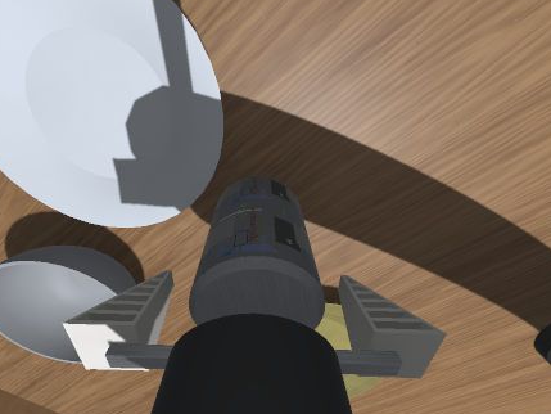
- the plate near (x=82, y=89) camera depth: 17 centimeters
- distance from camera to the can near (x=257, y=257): 12 centimeters
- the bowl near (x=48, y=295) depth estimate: 25 centimeters
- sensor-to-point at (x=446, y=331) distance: 32 centimeters
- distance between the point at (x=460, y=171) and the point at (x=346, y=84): 12 centimeters
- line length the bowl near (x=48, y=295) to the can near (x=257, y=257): 26 centimeters
